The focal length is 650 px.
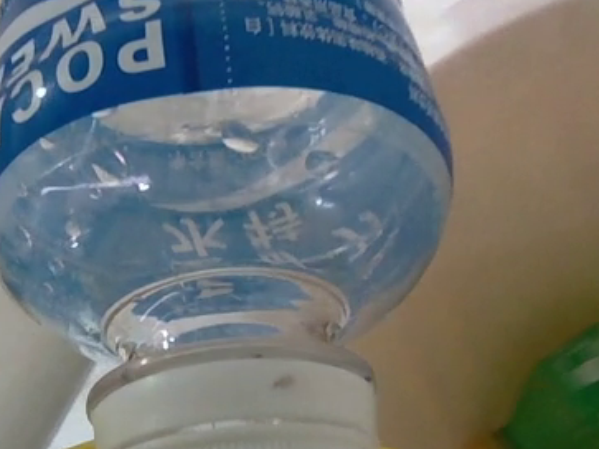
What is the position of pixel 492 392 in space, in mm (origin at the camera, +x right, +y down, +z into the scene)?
(112, 98, 392)

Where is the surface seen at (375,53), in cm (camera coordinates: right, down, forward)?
(0.9, -2.0, 7.6)

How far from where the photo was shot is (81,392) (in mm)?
728

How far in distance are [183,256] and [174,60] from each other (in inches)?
0.79

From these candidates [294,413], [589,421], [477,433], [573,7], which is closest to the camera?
[294,413]

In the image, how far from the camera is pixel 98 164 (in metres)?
0.065

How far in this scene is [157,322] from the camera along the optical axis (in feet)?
0.226

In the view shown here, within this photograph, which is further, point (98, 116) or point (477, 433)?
point (477, 433)

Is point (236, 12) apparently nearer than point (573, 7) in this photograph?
Yes

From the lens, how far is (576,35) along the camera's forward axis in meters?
0.270

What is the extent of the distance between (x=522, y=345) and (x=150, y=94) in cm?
37.0

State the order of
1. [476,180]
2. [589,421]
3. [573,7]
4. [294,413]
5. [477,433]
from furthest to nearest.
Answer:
[477,433]
[589,421]
[476,180]
[573,7]
[294,413]

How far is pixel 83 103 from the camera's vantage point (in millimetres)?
65

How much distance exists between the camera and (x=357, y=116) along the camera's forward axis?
7.2 centimetres

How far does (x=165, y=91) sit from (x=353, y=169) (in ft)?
0.073

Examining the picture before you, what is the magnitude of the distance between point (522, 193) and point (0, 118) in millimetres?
294

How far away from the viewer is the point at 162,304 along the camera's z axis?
0.068 meters

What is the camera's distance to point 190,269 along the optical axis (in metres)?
0.067

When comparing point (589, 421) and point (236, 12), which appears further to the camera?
point (589, 421)

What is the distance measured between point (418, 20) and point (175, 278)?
1.840 feet

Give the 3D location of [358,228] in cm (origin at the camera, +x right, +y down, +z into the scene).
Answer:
(0.7, 0.0, 7.5)

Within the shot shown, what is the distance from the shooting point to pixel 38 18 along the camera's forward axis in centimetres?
7.2
